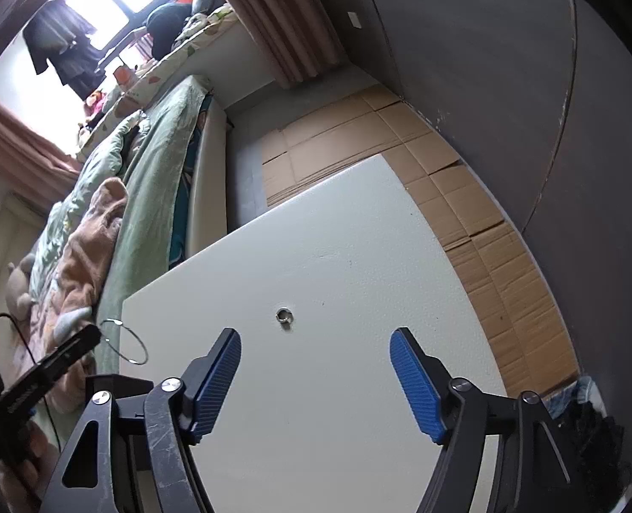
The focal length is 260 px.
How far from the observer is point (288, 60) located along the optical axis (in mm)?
1128

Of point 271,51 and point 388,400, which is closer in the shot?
point 388,400

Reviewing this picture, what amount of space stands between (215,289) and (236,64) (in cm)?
154.2

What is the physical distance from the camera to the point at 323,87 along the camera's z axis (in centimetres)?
124.3

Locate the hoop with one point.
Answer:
(129, 344)

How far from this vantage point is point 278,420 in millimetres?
178

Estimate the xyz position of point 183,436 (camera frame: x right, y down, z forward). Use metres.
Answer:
(-0.037, 0.049, 0.053)

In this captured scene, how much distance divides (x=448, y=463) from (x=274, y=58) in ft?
5.14

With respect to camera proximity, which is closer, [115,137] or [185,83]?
[115,137]

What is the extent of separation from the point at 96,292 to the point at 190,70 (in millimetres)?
1416

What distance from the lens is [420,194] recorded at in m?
0.71

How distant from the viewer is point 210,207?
787 millimetres

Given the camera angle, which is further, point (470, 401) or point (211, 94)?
point (211, 94)

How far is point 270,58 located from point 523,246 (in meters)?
1.42

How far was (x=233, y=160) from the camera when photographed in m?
1.23

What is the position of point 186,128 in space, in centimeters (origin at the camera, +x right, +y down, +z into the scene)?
(-48.0, -48.3, 81.1)

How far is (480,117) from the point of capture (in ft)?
1.60

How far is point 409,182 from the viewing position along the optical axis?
75.0cm
